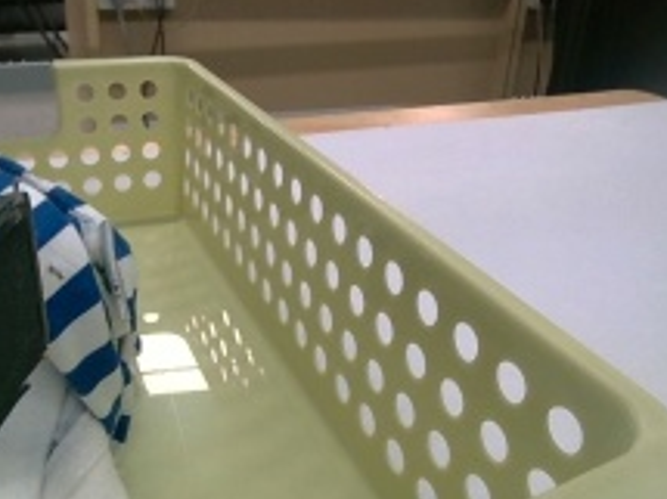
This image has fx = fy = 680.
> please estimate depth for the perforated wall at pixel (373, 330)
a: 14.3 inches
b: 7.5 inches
b: 7.5 inches
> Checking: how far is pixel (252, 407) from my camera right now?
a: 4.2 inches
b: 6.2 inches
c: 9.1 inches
c: 9.1 inches
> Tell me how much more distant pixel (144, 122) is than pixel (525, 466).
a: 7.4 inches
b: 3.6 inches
a: 7.4 inches
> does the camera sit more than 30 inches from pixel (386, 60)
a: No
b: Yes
b: Yes
